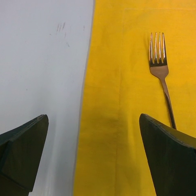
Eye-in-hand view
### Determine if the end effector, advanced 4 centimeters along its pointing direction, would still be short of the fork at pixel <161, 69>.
Yep

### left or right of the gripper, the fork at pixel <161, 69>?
Right, that's it.

